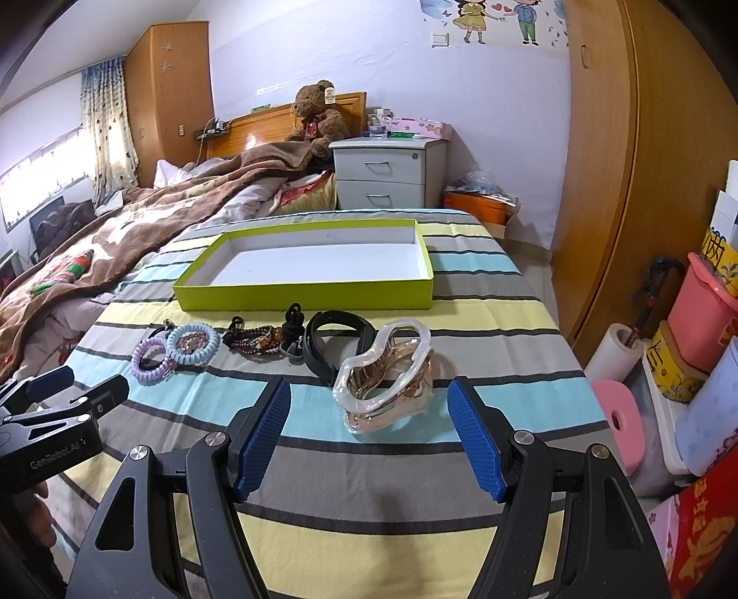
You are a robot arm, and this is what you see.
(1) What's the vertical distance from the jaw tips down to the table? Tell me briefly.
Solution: The drop is 2.3 in.
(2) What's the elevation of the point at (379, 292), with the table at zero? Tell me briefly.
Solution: It's 0.8 in up.
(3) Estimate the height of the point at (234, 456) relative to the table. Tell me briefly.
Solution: Its height is 3.7 in.
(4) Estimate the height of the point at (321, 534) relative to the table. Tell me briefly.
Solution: It's 0.0 in up.
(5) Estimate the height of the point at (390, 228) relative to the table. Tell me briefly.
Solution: Its height is 0.8 in.
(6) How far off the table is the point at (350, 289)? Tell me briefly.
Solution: It's 1.0 in up.
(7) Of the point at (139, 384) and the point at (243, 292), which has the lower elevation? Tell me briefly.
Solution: It's the point at (139, 384).
